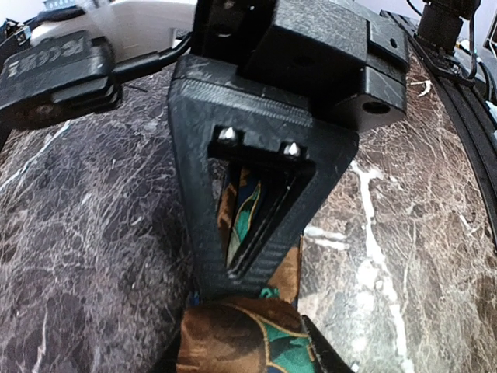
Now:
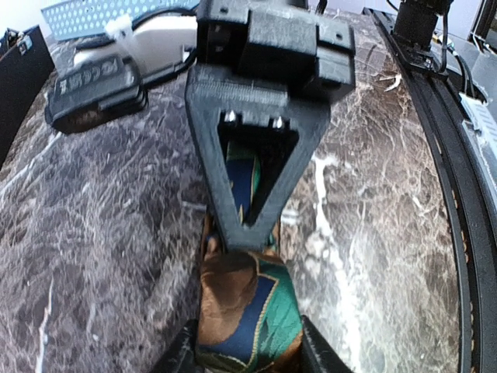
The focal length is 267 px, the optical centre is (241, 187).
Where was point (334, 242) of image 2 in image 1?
[387, 270]
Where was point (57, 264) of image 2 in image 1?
[52, 294]
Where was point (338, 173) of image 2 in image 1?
[385, 188]
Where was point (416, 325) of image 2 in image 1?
[469, 358]
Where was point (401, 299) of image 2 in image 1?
[454, 331]
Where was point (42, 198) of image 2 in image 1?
[34, 210]
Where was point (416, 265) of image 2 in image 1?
[468, 291]
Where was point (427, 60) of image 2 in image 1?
[454, 65]
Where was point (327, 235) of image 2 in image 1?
[379, 262]
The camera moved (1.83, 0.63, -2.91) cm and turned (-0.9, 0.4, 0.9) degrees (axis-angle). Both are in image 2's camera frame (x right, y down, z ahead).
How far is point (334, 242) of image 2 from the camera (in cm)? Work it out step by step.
Same point in image 1: (387, 270)
Lens distortion: too large to triangulate
Estimated depth ≈ 14.2 cm
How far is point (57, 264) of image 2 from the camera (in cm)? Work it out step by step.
Same point in image 1: (52, 294)
Lens distortion: too large to triangulate
Estimated depth ≈ 13.4 cm
